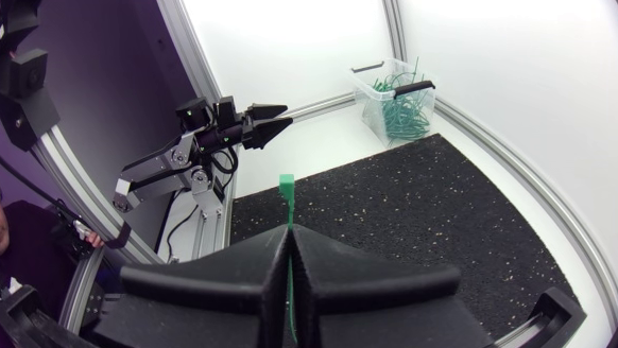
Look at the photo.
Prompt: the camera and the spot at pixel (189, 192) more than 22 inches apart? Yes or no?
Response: yes

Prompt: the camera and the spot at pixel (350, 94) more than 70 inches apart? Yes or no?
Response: no

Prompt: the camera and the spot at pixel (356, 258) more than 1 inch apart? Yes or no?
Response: yes

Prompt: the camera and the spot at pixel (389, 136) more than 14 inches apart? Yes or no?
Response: yes

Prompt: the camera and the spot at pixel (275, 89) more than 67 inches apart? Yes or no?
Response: no

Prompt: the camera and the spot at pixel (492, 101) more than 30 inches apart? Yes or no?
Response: no

